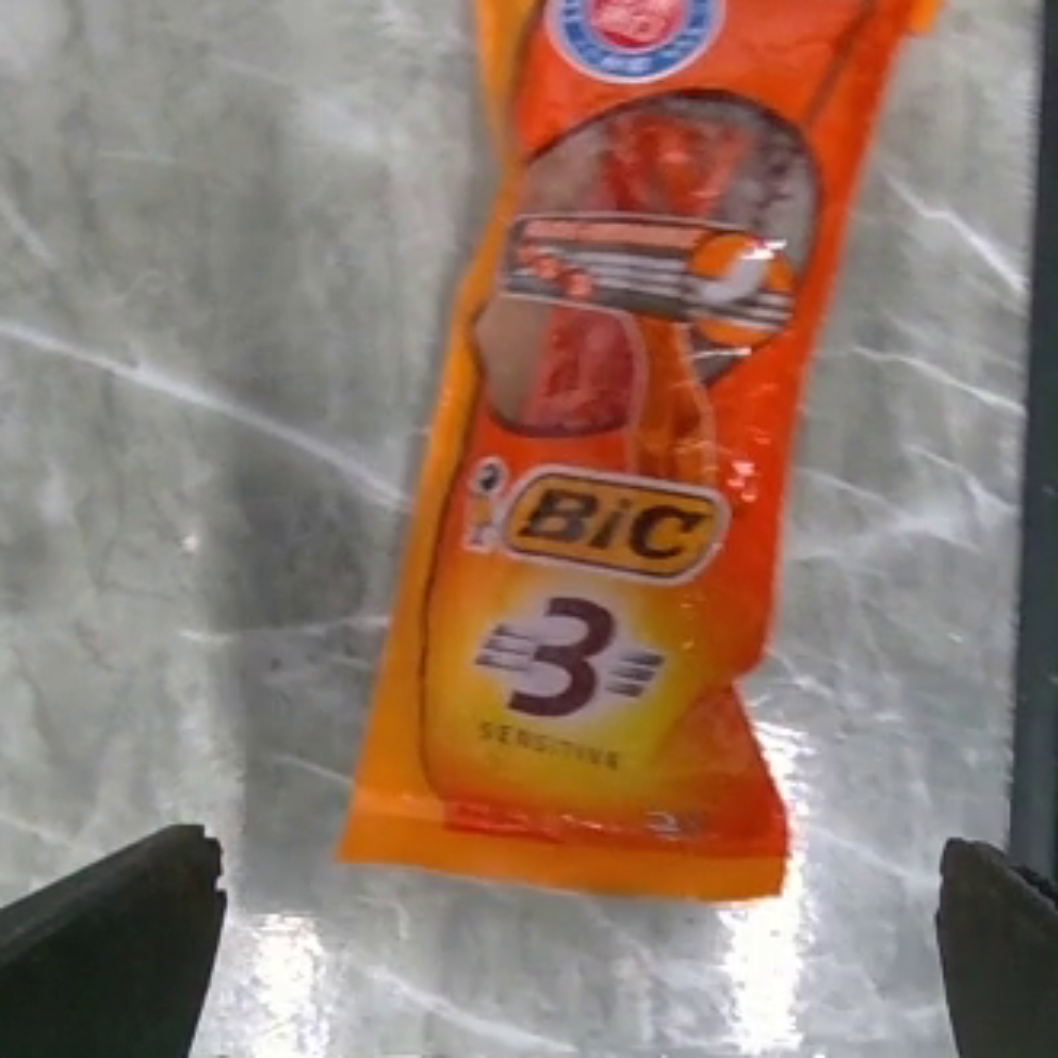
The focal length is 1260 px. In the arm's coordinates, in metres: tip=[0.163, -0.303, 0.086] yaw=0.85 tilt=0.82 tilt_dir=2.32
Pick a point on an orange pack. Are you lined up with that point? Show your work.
Orange pack: pixel (682, 87)
Where the gripper would land if lowered straight down: (557, 807)
Offset right in the picture ≈ 0.018 m
Offset up in the picture ≈ 0.109 m
Picture right, in the arm's axes = (cos(yaw), sin(yaw)) = (cos(0.85), sin(0.85)) = (0.660, 0.751)
Picture up, in the arm's axes = (-sin(yaw), cos(yaw)) = (-0.751, 0.660)
Move = offset right · picture right + offset up · picture up = 0.018 · (0.660, 0.751) + 0.109 · (-0.751, 0.660) = (-0.070, 0.085) m
New position = tip + move = (0.163, -0.303) + (-0.070, 0.085) = (0.093, -0.218) m
Distance to move = √((-0.070)² + 0.085²) = 0.110 m
Lined up (within 0.02 m)? 0.110 ≥ 0.02, so no
